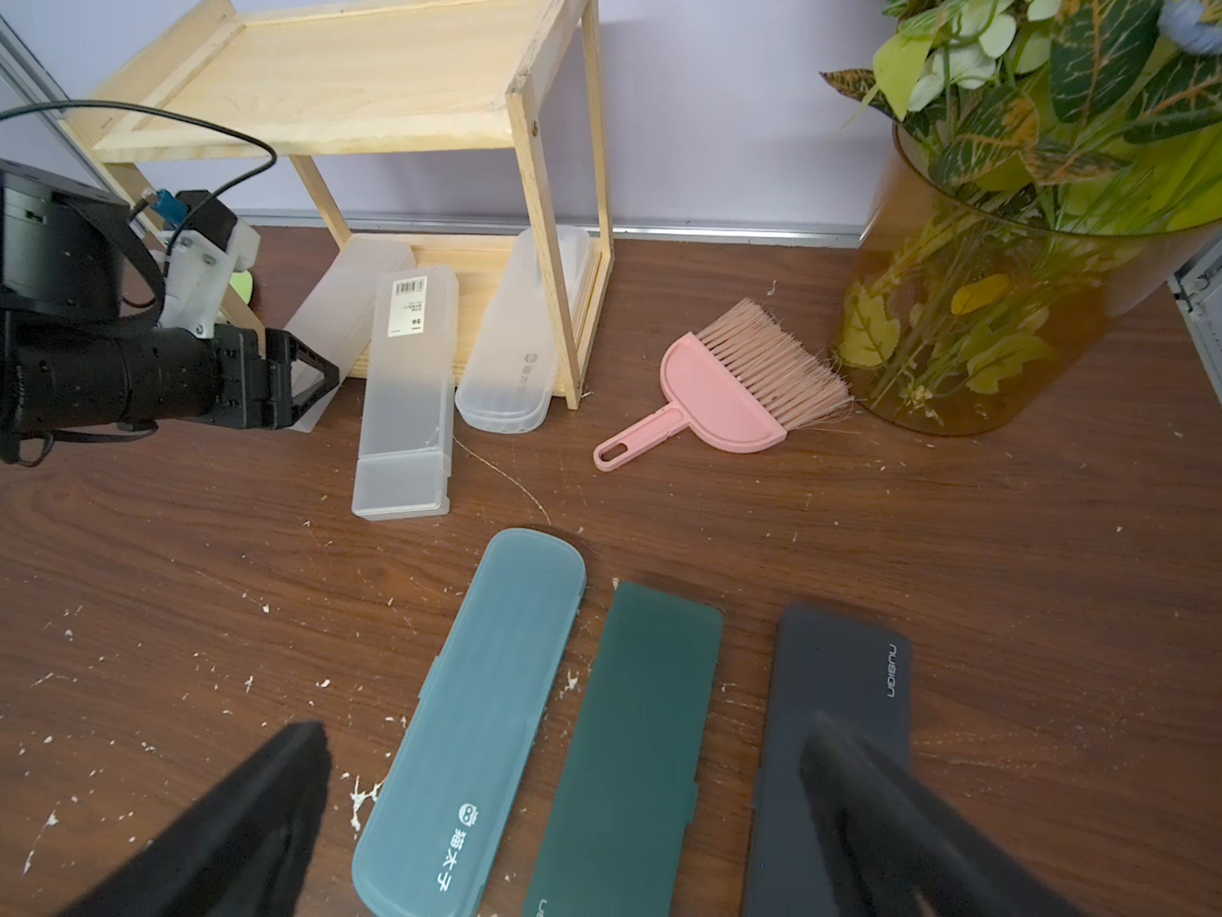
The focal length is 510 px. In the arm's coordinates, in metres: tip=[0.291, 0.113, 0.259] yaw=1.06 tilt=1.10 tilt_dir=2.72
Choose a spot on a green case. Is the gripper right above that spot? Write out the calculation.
Green case: pixel (625, 788)
Where the gripper would land: (616, 823)
Error right in the picture ≈ 0.006 m
Error up in the picture ≈ 0.016 m
Picture right, in the arm's axes = (cos(yaw), sin(yaw)) = (cos(1.06), sin(1.06)) = (0.489, 0.872)
Picture up, in the arm's axes = (-sin(yaw), cos(yaw)) = (-0.872, 0.489)
Move = error right · picture right + error up · picture up = 0.006 · (0.489, 0.872) + 0.016 · (-0.872, 0.489) = (-0.011, 0.013) m
Goal = tip + move = (0.291, 0.113) + (-0.011, 0.013) = (0.280, 0.126) m
Distance to move = √((-0.011)² + 0.013²) = 0.017 m
Lined up (within 0.02 m)? 0.017 < 0.02, so yes
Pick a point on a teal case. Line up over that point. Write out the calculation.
Teal case: pixel (432, 832)
Where the gripper would land: (616, 823)
Error right in the picture ≈ -0.104 m
Error up in the picture ≈ -0.003 m
Picture right, in the arm's axes = (cos(yaw), sin(yaw)) = (cos(1.06), sin(1.06)) = (0.489, 0.872)
Picture up, in the arm's axes = (-sin(yaw), cos(yaw)) = (-0.872, 0.489)
Move = error right · picture right + error up · picture up = -0.104 · (0.489, 0.872) + (-0.003) · (-0.872, 0.489) = (-0.048, -0.092) m
Goal = tip + move = (0.291, 0.113) + (-0.048, -0.092) = (0.243, 0.021) m
Distance to move = √((-0.048)² + (-0.092)²) = 0.104 m
Lined up already (within 0.02 m)? 0.104 ≥ 0.02, so no
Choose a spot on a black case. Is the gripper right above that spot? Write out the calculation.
Black case: pixel (839, 670)
Where the gripper would land: (616, 823)
Error right in the picture ≈ 0.132 m
Error up in the picture ≈ 0.068 m
Picture right, in the arm's axes = (cos(yaw), sin(yaw)) = (cos(1.06), sin(1.06)) = (0.489, 0.872)
Picture up, in the arm's axes = (-sin(yaw), cos(yaw)) = (-0.872, 0.489)
Move = error right · picture right + error up · picture up = 0.132 · (0.489, 0.872) + 0.068 · (-0.872, 0.489) = (0.005, 0.148) m
Goal = tip + move = (0.291, 0.113) + (0.005, 0.148) = (0.296, 0.261) m
Distance to move = √(0.005² + 0.148²) = 0.148 m
Lined up (within 0.02 m)? 0.148 ≥ 0.02, so no
